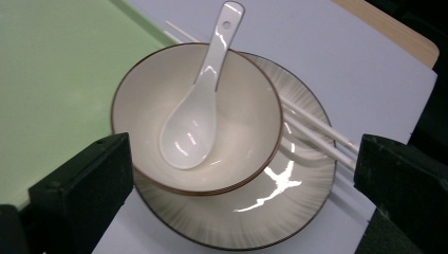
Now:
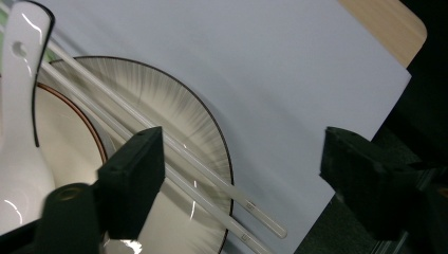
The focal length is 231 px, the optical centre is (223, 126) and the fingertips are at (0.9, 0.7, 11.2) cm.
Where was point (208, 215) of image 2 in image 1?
[314, 152]
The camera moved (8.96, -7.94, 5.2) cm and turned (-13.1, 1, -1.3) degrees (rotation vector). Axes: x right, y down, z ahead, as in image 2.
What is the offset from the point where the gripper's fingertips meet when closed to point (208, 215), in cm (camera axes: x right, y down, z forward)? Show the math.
Same point in image 1: (314, 152)
Lens distortion: small
Corrected for the turn = (314, 152) rotated by (13.1, -1, 1.3) degrees = (309, 101)
Disparity in y = 101 - 215 = -114 px
Pixels from centre = 101 - 126 = -25 px
Depth = (focal length × move down - pixels from centre × move ahead) / disparity = (231 × (-7.94) - (-25) × 5.2) / (-114) = (-1834.14 - (-130)) / (-114) = -1704.14 / (-114) = 14.9 cm
Right of the camera = (x - centre x) × depth / focal length = (208 - 223) × 14.9 / 231 = -1.0 cm
Down from the camera = (y - centre y) × depth / focal length = (215 - 126) × 14.9 / 231 = 5.7 cm
Offset = (right, down, depth) - fingertips = (-1.0, 5.7, 14.9) - (0.9, 0.7, 11.2) = (-1.9, 5.0, 3.7) cm
Between the fingers? no
